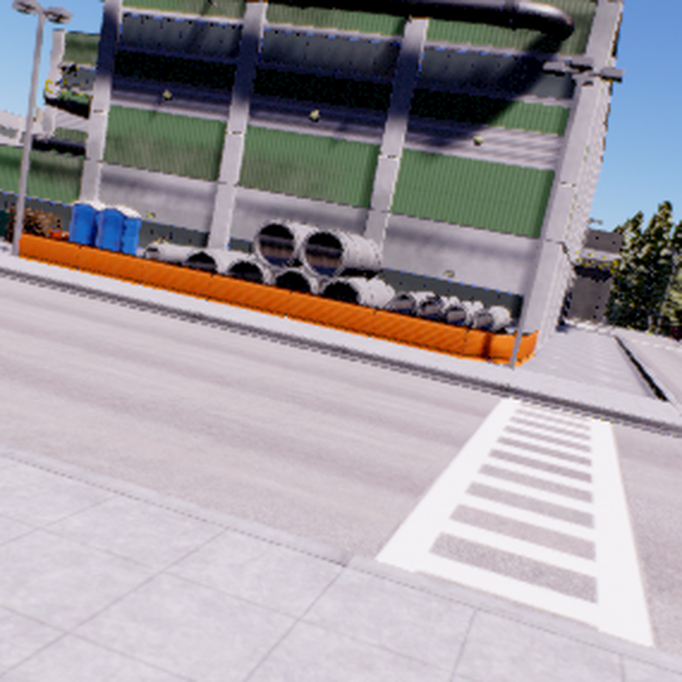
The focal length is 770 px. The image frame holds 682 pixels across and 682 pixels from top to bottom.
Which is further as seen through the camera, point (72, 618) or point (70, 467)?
point (70, 467)

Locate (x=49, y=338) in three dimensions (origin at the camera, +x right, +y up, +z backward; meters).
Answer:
(-6.53, 0.03, -16.99)

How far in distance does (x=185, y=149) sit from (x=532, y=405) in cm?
2556

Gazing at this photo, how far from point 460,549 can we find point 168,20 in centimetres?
3730

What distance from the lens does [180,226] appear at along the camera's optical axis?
40029mm

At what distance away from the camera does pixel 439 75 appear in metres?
35.9

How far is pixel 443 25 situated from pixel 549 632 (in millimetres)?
33494

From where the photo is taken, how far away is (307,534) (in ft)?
27.7

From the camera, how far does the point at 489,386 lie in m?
22.2

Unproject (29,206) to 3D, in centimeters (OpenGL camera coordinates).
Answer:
(-1738, 738, -4291)

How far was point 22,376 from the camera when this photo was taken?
1305cm

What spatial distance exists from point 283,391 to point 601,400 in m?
11.1

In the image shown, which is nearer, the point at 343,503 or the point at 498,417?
the point at 343,503

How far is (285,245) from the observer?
35.1 m

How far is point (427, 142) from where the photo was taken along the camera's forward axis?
36024mm

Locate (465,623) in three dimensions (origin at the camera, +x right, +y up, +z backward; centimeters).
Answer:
(106, -243, -643)

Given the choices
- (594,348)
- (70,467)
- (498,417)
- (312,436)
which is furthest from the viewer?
(594,348)

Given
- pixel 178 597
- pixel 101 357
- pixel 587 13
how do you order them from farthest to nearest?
pixel 587 13 > pixel 101 357 > pixel 178 597

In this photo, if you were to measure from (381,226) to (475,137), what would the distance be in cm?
567

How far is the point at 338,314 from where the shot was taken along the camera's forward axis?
2798cm

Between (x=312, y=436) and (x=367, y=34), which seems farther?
(x=367, y=34)

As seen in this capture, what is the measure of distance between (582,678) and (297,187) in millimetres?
33887

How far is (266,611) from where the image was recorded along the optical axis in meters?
5.93
